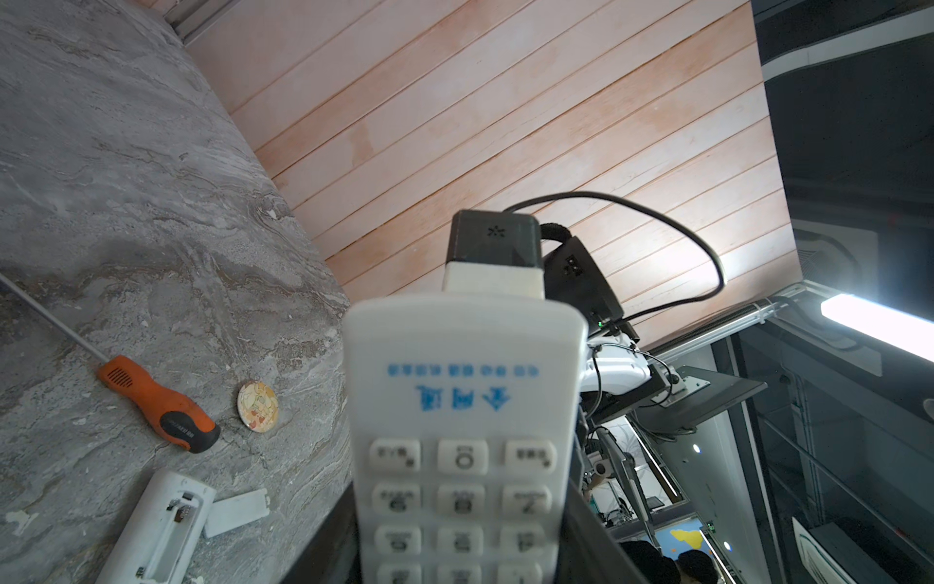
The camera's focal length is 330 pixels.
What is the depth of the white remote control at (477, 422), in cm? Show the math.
Actual size ≈ 4.7 cm
Edges: (350, 422), (574, 422)
Size in pixels = 574 - 350 = 224 px
Depth = focal length × actual size / size in pixels = 330 × 4.7 / 224 = 6.9 cm
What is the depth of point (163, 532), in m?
0.243
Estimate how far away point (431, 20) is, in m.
0.603
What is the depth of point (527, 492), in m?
0.071
